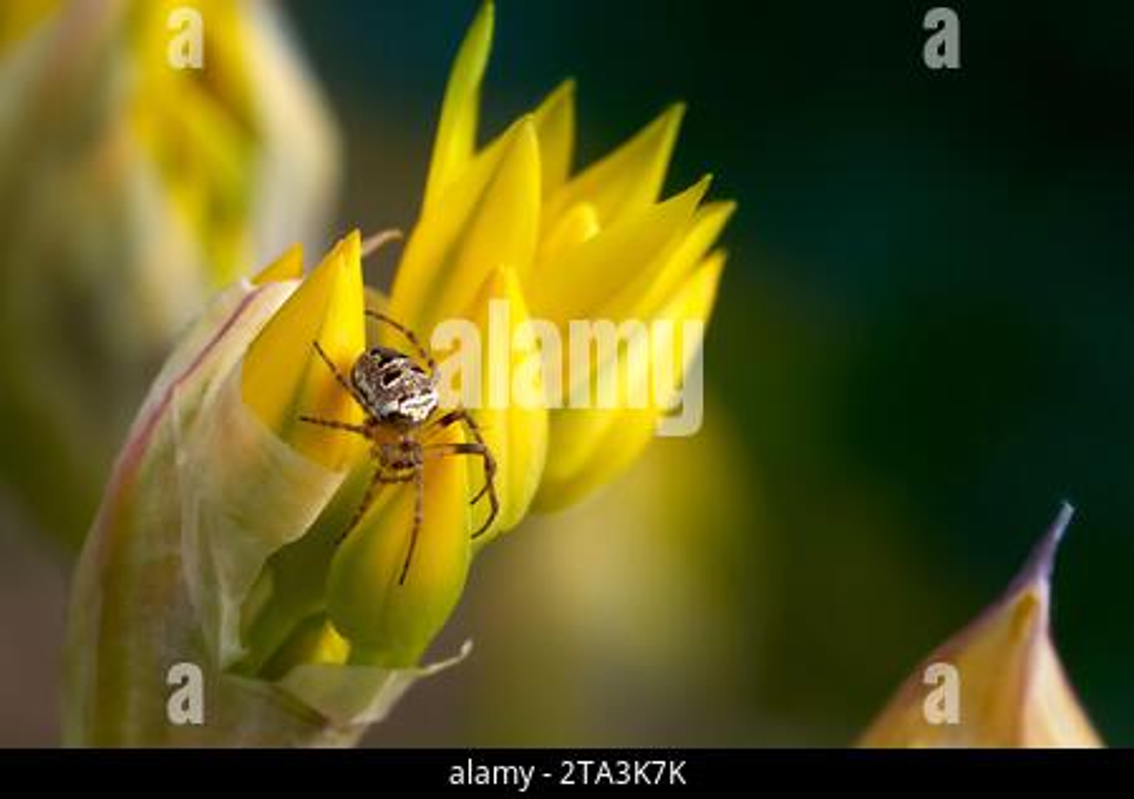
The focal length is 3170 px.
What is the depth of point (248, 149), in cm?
16.7
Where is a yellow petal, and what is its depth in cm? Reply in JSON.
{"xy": [510, 409], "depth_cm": 13.3}
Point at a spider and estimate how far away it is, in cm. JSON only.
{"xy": [409, 427], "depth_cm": 13.4}
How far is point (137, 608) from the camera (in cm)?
13.9
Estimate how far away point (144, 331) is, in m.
0.17
